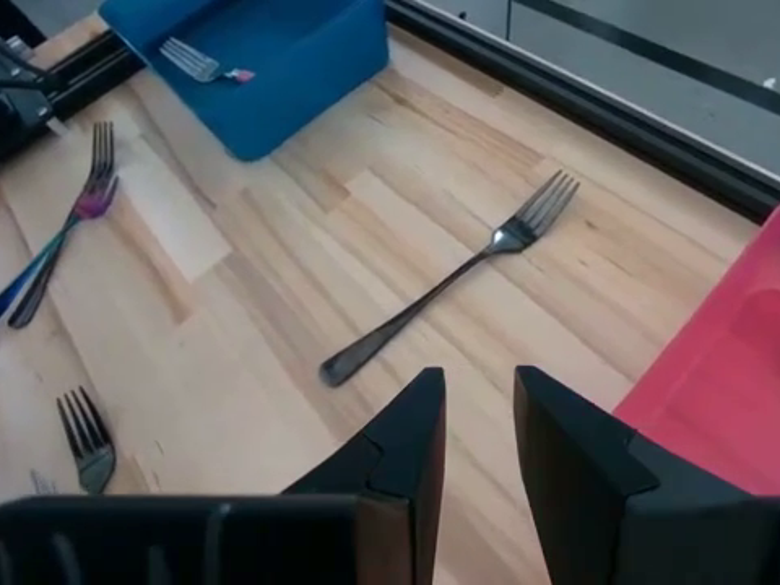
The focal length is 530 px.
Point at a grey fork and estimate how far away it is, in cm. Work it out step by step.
Pixel: (86, 431)
Edge pixels: (70, 446), (108, 435)
Span in pixels = √((108 − 70)² + (446 − 435)²) = 40 px
Physical span ≈ 2.7 cm
Distance from the camera = focal length × physical span ÷ span in pixels = 530 × 2.7 ÷ 40 = 35.8 cm
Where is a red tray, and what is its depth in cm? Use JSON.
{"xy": [715, 403], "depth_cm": 27.5}
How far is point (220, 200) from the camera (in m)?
0.436
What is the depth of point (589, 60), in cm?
160.4
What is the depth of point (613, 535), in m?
0.065
